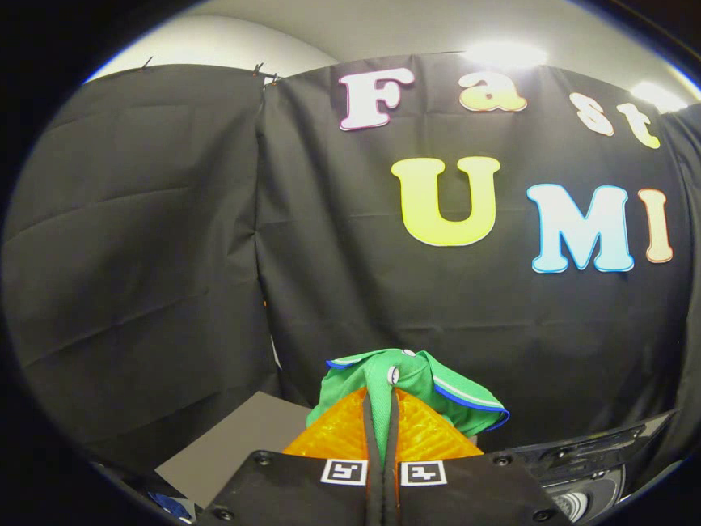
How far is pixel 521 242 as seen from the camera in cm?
65.6

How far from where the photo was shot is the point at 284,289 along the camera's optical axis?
0.846 meters

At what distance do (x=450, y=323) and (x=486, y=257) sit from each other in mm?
255

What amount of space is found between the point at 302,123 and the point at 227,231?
48.9cm

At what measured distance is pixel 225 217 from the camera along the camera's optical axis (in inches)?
30.75

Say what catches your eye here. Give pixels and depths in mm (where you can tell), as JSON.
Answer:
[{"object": "pale ceiling", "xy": [382, 19]}, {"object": "green shirt", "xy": [431, 383], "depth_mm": 133}, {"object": "flat grey board", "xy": [245, 439], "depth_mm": 289}, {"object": "dark washing machine", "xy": [584, 468]}]

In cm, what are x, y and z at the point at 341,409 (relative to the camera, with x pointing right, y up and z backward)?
(-0.7, -7.7, -10.5)

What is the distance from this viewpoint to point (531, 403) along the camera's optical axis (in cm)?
63.9

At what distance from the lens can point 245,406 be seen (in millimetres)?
371

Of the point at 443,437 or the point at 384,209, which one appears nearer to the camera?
the point at 443,437

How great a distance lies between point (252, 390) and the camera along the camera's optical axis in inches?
30.42

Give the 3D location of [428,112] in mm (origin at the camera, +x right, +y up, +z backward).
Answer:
(227, 574, -710)

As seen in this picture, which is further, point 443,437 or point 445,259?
point 445,259

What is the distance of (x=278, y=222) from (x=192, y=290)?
0.372 m

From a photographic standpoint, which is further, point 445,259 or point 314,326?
point 314,326

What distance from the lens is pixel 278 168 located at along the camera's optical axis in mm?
816

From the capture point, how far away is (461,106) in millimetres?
670

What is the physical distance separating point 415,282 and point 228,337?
0.629 metres
